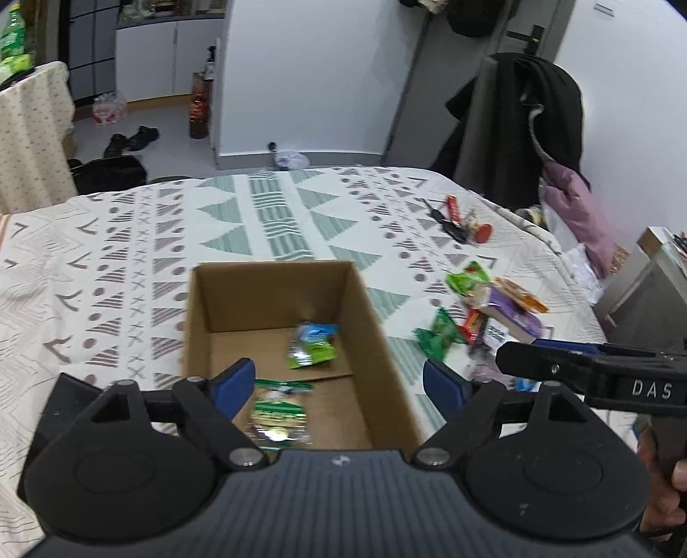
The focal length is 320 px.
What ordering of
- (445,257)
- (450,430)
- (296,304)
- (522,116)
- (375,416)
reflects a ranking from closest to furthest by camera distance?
(450,430) → (375,416) → (296,304) → (445,257) → (522,116)

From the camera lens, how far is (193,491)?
0.05 meters

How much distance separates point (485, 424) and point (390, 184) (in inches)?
24.49

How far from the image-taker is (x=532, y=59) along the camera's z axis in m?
0.57

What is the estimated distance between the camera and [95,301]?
0.33m

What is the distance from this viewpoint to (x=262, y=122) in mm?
1350

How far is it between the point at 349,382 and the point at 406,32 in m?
1.64

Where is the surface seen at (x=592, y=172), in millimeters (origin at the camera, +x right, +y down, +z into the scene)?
(787, -356, 713)

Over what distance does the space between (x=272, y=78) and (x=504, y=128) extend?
3.413ft

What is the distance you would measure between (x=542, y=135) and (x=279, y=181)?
2.324 ft

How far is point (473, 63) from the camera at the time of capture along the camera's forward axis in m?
1.01

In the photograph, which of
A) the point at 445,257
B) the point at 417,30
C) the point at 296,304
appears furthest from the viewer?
the point at 417,30

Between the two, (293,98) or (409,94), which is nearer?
(293,98)

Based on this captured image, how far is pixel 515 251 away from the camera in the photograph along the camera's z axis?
0.54 metres

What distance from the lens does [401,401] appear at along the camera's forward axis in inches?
8.63

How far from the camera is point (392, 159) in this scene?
168.5 centimetres

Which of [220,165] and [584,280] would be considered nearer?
[584,280]

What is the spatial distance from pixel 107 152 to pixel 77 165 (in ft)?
1.15

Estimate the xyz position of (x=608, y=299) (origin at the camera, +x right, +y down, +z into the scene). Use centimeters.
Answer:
(56.1, 2.7, 49.0)

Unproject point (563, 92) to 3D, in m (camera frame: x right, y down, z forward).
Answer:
(0.588, -0.512, 0.566)

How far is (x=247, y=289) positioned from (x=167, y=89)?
2532 mm

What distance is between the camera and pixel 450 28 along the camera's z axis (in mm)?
1045

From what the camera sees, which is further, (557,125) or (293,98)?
(293,98)
